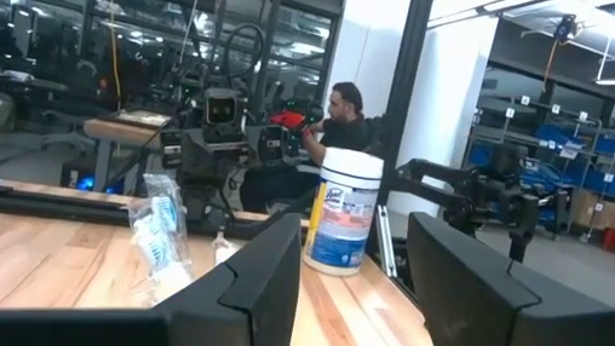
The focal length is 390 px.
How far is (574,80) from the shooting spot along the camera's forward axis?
5.34 metres

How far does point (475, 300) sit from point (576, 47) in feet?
22.03

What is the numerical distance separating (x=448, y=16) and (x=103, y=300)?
4520 millimetres

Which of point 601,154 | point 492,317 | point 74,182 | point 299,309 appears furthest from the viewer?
point 601,154

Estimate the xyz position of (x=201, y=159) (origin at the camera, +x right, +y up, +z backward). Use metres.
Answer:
(-0.150, 0.020, -0.563)

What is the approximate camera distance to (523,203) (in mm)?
749

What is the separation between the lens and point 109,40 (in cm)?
430.1

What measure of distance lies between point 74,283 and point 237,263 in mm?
526

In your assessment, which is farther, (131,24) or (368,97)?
(368,97)

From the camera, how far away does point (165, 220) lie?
296 millimetres

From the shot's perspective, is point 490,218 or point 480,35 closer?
point 490,218

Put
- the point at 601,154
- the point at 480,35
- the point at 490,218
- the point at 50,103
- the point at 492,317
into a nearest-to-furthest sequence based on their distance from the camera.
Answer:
the point at 492,317 < the point at 490,218 < the point at 50,103 < the point at 480,35 < the point at 601,154

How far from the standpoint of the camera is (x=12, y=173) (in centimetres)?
329.8

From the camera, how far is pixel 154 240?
0.27m

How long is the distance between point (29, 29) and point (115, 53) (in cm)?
82.3

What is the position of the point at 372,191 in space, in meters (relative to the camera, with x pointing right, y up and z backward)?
(0.110, -0.031, -0.664)

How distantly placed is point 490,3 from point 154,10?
3.54 m

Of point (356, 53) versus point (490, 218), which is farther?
point (356, 53)

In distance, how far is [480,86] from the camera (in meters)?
4.92

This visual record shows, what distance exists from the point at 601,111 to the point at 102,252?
6527mm

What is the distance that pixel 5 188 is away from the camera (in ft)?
2.36

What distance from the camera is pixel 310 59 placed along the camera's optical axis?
16.793 feet

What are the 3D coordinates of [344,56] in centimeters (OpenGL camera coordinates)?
(48.5, 152.8, -506.0)
